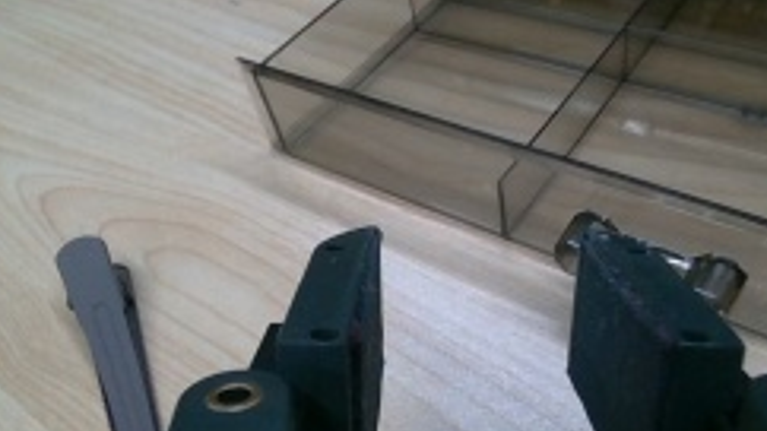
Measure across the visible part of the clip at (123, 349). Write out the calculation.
Actual size ≈ 1.2 cm
Edges: (91, 359), (143, 344)
Apparent size = √((143 - 91)² + (359 - 344)²) = 54 px
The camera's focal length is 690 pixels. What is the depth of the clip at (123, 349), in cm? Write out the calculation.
Distance from the camera = focal length × actual size / apparent size = 690 × 1.2 / 54 = 15.3 cm
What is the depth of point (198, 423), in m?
0.064
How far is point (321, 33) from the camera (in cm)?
19.3
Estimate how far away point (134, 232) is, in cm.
18.7
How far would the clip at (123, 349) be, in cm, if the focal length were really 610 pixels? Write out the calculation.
Distance from the camera = focal length × actual size / apparent size = 610 × 1.2 / 54 = 13.6 cm
